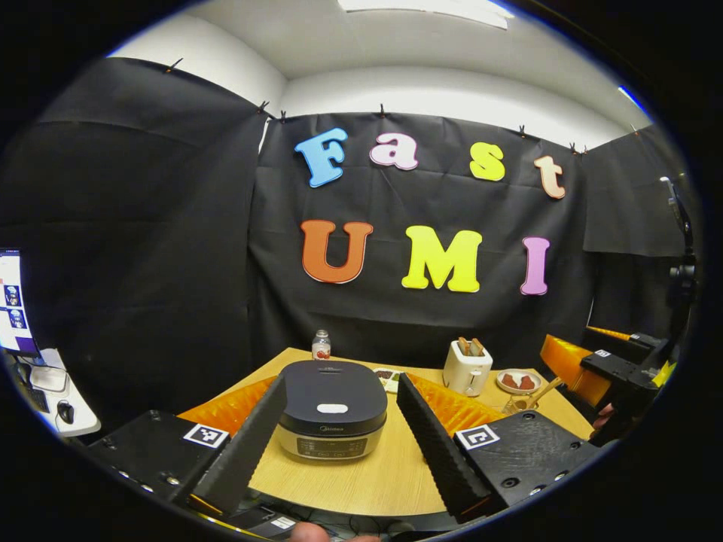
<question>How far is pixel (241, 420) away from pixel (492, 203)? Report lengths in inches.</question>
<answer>46.0 in</answer>
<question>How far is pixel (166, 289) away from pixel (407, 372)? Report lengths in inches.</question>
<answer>37.7 in</answer>
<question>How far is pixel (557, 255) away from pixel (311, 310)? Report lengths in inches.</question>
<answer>46.0 in</answer>
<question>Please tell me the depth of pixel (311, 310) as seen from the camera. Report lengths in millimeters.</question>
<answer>1015 mm</answer>
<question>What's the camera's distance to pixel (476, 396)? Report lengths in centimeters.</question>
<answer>59.8 cm</answer>
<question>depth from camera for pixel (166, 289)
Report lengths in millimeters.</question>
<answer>659 mm</answer>
